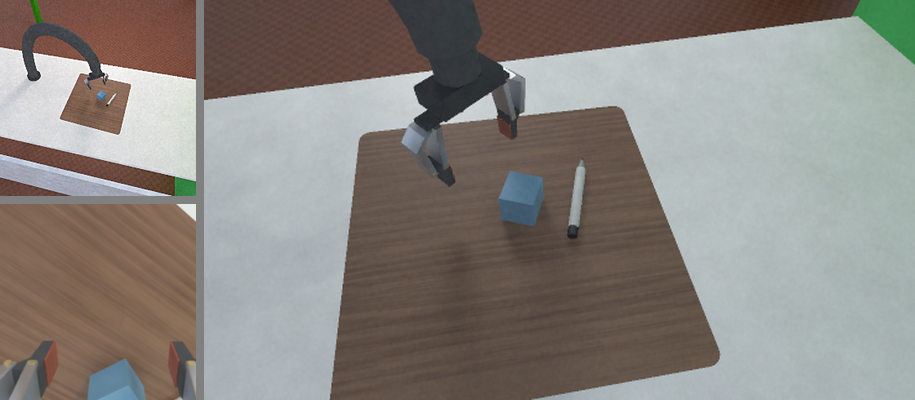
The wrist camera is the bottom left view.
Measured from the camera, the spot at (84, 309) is 22.6 centimetres away.
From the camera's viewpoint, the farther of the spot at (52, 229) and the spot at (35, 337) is the spot at (35, 337).
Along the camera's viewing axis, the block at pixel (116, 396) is 21.2 centimetres out.
